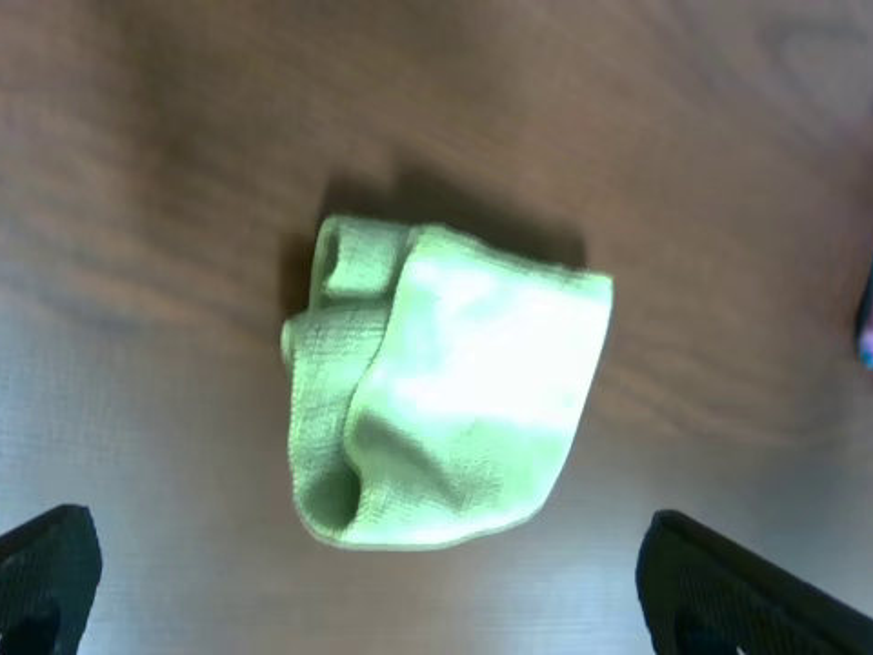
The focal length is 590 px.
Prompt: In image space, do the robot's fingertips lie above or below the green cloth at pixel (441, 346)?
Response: below

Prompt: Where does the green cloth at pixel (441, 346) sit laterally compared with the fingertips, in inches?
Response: right: 1.2 inches

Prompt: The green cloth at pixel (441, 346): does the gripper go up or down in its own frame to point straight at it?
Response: down

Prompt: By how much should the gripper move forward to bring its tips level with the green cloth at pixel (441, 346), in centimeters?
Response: 13.5 centimeters

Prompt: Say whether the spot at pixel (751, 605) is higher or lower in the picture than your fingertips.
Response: lower

